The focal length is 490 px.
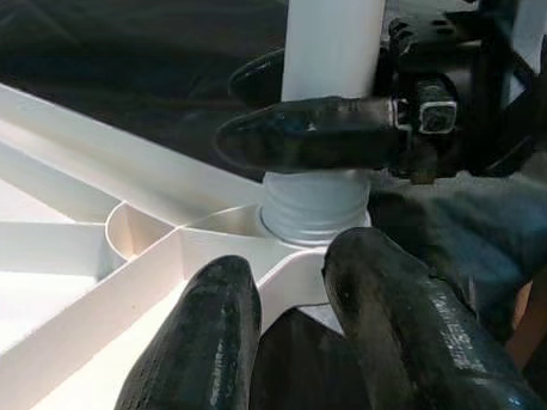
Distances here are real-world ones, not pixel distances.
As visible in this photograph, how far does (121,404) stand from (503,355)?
1.98 inches

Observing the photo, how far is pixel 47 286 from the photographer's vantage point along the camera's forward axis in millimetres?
202

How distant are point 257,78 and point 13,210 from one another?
15.0cm

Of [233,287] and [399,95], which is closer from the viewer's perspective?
[233,287]

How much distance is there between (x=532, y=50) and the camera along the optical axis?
0.540ft

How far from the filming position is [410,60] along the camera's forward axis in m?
0.17

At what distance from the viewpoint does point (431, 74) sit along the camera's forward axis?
0.557 ft

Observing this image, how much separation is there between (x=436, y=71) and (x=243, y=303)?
0.405 feet

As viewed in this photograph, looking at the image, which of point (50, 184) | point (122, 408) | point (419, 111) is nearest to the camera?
point (122, 408)

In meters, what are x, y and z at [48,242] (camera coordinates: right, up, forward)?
(-0.095, -0.016, 0.200)

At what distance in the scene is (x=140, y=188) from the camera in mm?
258

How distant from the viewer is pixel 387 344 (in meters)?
0.07

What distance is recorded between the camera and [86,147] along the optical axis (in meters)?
0.28

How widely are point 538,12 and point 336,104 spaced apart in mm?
69

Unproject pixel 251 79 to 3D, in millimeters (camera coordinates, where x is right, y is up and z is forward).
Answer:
(-10, 57, 221)

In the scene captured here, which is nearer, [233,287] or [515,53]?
[233,287]

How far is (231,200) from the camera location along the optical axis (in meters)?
0.21

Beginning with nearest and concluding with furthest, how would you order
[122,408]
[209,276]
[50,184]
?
[122,408]
[209,276]
[50,184]

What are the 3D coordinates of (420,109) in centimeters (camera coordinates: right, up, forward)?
(4.9, 3.2, 16.4)

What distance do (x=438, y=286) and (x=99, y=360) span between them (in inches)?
5.22

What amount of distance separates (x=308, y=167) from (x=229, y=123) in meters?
0.03

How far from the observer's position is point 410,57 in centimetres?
16.9

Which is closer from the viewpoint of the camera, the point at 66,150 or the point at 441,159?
the point at 441,159
